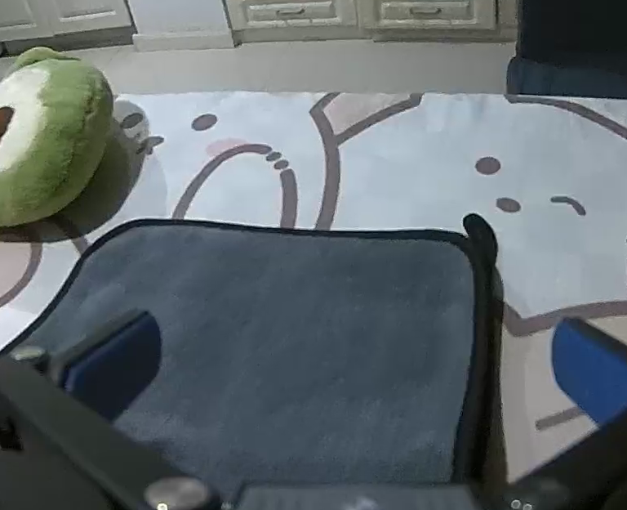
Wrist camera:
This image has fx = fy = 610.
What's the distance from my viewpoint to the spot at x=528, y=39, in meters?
1.046
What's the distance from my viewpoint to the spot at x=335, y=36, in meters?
2.089
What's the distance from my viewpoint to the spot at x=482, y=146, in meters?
0.460
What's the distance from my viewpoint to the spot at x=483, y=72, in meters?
1.822
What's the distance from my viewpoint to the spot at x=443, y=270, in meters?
0.375
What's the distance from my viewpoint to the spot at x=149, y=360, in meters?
0.126
